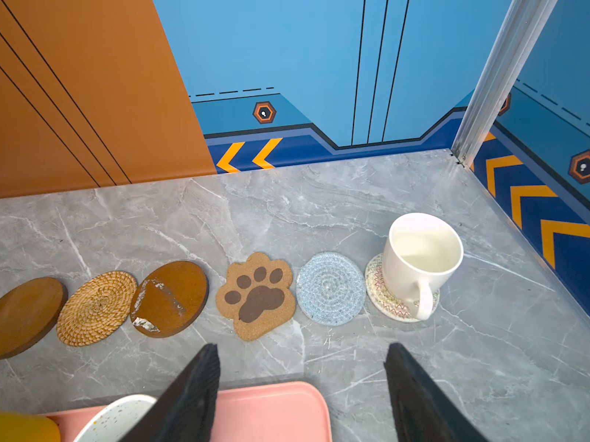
Relative to the camera, the spot at (125, 255) sits at a depth of 0.450 meters.
From where the picture was taken, the spot at (166, 287) is about 0.391 meters away.
The nearer to the camera, of the spot at (135, 44) and the spot at (75, 384), is the spot at (75, 384).
The z-distance from the camera to the spot at (588, 103) is 0.331 meters.
Along the camera's viewing axis, the spot at (561, 206) is 0.383 meters out.
As the crow flies, the spot at (75, 384) to the spot at (588, 103) is 0.780 meters.
Looking through the camera, the spot at (539, 299) is about 0.338 meters away.
